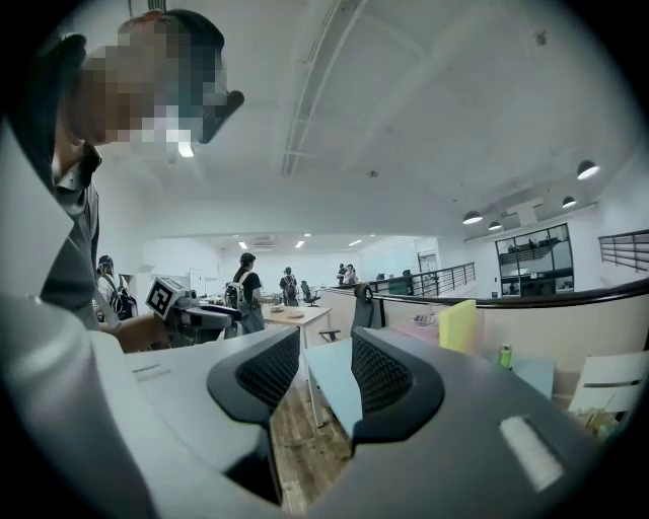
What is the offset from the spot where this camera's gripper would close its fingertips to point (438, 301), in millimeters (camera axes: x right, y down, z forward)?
(764, 261, 767)

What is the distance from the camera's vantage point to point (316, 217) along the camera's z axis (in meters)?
3.134

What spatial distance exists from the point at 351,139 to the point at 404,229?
2.650 metres

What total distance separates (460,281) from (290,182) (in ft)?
23.597

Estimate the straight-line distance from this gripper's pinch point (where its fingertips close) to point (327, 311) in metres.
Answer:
2.241

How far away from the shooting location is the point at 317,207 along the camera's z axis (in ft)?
10.354

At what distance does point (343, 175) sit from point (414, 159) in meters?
1.651

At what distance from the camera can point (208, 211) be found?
246.3 centimetres

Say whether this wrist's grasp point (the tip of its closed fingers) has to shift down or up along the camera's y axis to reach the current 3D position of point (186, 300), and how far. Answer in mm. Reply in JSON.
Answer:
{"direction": "down", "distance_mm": 42}

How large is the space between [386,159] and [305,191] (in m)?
1.871

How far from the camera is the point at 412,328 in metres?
0.595

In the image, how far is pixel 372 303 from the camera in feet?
4.139

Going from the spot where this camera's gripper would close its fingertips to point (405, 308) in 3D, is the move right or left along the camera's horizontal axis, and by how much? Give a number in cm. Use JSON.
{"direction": "right", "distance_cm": 64.4}

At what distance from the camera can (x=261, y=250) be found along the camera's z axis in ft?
19.079

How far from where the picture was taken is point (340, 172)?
10.997 feet

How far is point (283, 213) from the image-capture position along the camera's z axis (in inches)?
115.30

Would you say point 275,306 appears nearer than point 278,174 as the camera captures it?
Yes

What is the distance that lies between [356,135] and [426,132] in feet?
4.355

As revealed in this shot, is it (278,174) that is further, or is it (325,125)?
(278,174)

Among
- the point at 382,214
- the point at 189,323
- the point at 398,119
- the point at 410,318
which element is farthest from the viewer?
the point at 382,214

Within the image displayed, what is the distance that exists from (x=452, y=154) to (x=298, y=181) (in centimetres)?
346.4

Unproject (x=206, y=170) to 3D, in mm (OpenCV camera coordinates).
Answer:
(-2412, -1699, 2393)

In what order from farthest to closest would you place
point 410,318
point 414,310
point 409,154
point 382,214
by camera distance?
point 382,214
point 409,154
point 414,310
point 410,318

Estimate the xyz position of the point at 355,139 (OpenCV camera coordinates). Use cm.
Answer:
(52.1, -205.2, 231.8)

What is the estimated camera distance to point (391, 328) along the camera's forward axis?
66.9 centimetres

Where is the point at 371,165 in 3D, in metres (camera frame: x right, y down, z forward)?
(1.008, -1.976, 3.040)

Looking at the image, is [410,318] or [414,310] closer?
[410,318]
